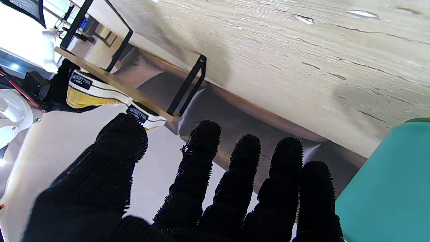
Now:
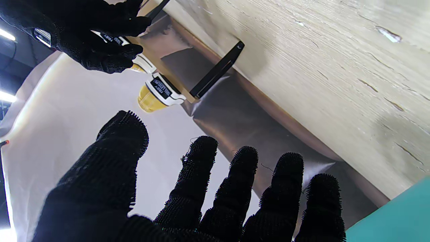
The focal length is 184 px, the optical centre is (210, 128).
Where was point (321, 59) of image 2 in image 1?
[268, 53]
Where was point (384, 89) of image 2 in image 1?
[323, 65]
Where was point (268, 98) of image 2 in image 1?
[245, 100]
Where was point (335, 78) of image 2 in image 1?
[285, 66]
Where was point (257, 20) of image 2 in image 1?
[207, 33]
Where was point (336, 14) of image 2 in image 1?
[260, 13]
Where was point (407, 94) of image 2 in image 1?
[341, 64]
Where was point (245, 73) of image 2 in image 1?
[217, 82]
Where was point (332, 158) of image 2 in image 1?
[317, 140]
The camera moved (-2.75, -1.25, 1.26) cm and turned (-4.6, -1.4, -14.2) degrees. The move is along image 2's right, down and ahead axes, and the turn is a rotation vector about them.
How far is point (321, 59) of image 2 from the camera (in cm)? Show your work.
In image 1: (268, 53)
Lens distortion: small
With the camera's turn undone = (268, 53) rotated by (4.6, 1.4, 14.2) degrees = (294, 53)
Shift in x = 294 - 321 = -27 px
Pixels from centre = 294 - 210 = 84 px
Depth = (focal length · move right - pixels from centre · move ahead) / shift = (184 · (-2.75) - 84 · 1.26) / (-27) = (-506 - 105.84) / (-27) = -611.84 / (-27) = 22.7 cm
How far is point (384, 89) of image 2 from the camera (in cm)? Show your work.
In image 1: (323, 65)
Lens distortion: small
With the camera's turn undone = (323, 65) rotated by (4.6, 1.4, 14.2) degrees = (347, 79)
Shift in x = 347 - 384 = -37 px
Pixels from centre = 347 - 210 = 137 px
Depth = (focal length · move right - pixels from centre · move ahead) / shift = (184 · (-2.75) - 137 · 1.26) / (-37) = (-506 - 172.62) / (-37) = -678.62 / (-37) = 18.3 cm
